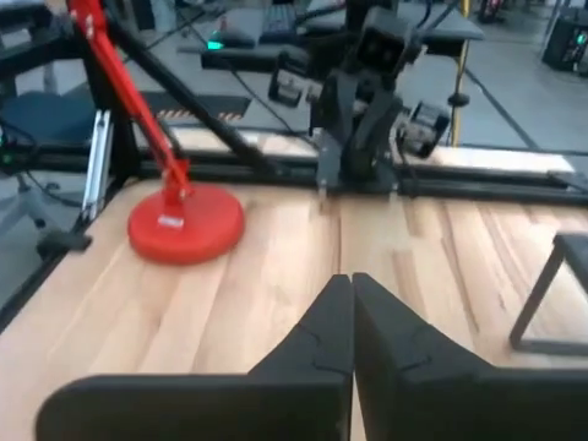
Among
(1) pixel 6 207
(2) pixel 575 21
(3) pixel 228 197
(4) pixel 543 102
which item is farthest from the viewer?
(2) pixel 575 21

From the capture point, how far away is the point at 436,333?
0.070 m

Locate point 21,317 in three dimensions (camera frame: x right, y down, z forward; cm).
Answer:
(-27.8, 10.0, 41.5)

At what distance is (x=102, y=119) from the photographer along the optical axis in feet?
1.887

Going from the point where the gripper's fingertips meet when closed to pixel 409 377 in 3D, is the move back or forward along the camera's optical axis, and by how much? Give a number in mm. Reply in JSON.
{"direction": "back", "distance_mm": 51}

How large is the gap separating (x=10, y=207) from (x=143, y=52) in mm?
1669

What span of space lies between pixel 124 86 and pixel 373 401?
0.497 meters

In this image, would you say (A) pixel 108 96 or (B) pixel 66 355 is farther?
(A) pixel 108 96

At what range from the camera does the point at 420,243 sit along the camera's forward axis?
523 mm

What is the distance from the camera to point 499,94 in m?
3.623

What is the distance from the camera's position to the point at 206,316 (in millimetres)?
420

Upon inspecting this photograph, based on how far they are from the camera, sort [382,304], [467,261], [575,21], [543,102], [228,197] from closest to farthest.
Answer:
[382,304] < [467,261] < [228,197] < [543,102] < [575,21]

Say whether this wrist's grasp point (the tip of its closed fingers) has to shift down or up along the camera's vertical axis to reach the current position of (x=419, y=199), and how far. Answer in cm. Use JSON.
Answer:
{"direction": "up", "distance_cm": 5.2}

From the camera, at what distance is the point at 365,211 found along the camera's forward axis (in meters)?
0.579

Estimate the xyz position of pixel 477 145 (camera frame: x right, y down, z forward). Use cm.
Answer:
(131.0, -53.6, 276.9)

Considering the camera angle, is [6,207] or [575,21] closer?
[6,207]

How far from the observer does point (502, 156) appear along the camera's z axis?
73.0cm

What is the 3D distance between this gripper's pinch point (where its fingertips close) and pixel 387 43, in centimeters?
33.0

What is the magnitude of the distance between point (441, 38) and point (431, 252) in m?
0.695

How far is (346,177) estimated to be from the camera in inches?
23.94

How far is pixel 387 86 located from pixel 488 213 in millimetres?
295

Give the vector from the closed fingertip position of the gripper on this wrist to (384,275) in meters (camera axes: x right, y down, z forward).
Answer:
(0.093, 0.046, 0.364)

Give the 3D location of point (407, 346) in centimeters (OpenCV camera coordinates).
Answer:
(1.9, 2.1, 6.5)

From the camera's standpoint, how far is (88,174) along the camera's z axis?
562mm

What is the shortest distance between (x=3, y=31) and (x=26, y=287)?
45.8 centimetres

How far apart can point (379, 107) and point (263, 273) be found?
0.750ft
